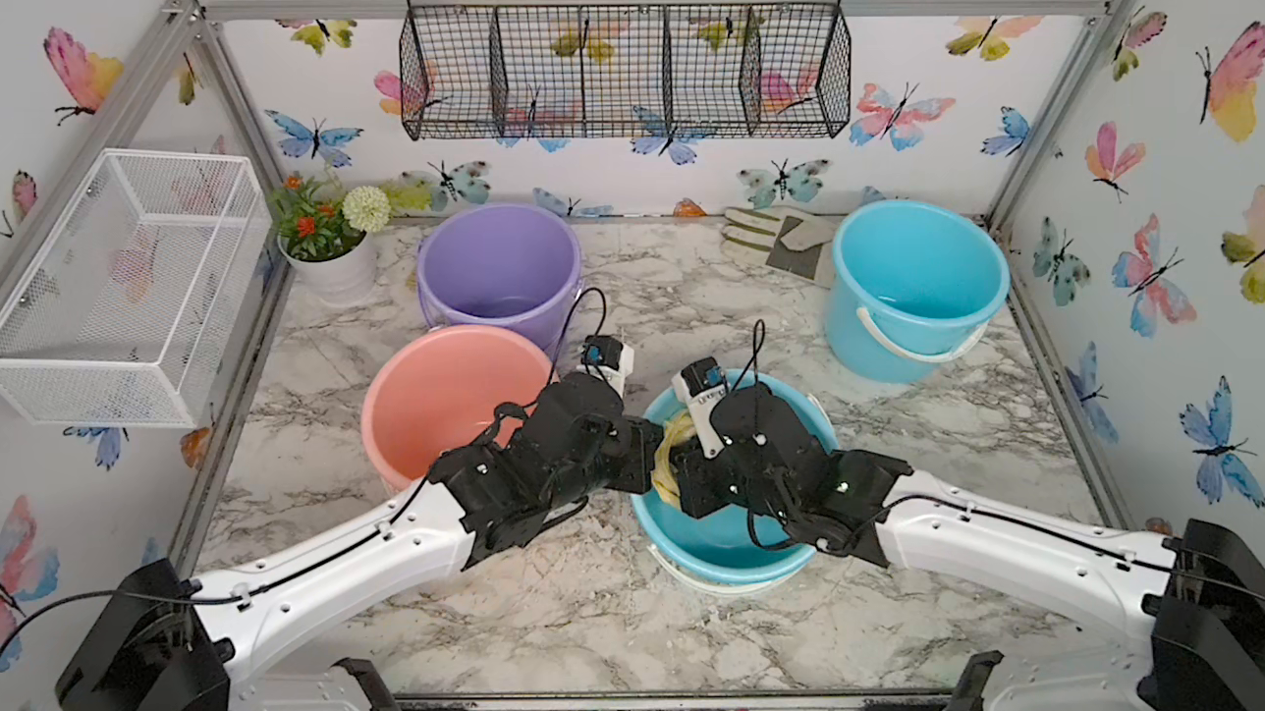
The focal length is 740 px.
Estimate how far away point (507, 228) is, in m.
0.985
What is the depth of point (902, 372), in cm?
104.5
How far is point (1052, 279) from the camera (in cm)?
113.5
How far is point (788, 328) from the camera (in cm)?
109.7
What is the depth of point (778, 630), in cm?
83.1
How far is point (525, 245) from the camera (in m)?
0.968
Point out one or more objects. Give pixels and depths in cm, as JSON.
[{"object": "potted flower plant", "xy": [324, 237], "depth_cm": 102.0}]
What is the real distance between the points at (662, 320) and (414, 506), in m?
0.630
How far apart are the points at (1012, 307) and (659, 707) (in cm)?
79.3
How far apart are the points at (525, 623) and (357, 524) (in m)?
0.401
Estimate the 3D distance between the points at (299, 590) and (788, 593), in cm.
58.7
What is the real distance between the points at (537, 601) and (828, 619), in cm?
33.2
